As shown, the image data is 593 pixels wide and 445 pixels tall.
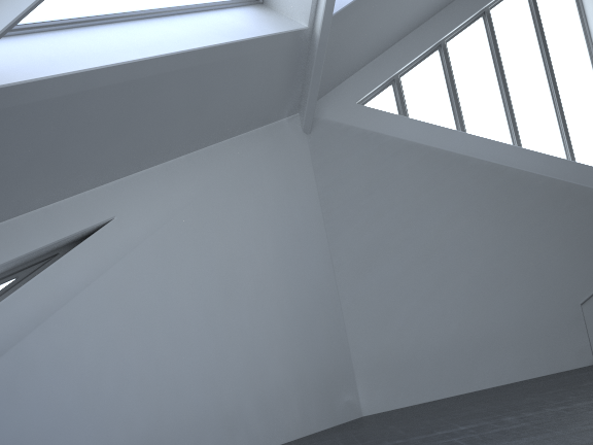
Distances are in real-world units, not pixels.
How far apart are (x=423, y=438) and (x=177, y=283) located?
168 inches

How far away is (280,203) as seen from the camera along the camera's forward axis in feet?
54.1

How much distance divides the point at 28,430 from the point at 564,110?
14.6 meters

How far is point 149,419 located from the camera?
1213 cm

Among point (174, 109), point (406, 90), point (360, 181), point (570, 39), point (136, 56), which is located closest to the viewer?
point (136, 56)

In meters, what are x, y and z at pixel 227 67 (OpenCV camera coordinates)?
(-1.08, -2.42, 14.28)

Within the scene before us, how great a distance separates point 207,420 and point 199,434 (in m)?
0.28

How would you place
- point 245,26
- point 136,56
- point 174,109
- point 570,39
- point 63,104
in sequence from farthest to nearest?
point 570,39 → point 245,26 → point 174,109 → point 136,56 → point 63,104

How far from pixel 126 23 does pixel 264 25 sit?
3032 millimetres

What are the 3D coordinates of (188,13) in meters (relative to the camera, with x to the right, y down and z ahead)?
(-1.70, -3.29, 14.44)

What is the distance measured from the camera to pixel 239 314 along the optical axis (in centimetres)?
1452

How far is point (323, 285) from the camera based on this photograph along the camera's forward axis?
17.1 m

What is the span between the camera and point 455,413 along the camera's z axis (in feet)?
45.6

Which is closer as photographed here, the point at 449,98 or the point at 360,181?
the point at 360,181

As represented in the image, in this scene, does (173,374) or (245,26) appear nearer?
(173,374)

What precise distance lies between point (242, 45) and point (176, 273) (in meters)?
3.76

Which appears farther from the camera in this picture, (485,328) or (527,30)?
(527,30)

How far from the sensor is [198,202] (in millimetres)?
14298

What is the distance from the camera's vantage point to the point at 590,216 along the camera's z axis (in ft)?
64.1

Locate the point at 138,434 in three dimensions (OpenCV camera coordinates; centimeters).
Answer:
(-205, 274, 1188)

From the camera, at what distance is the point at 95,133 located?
1198 cm

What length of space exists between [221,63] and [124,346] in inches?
184

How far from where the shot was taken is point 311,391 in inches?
623
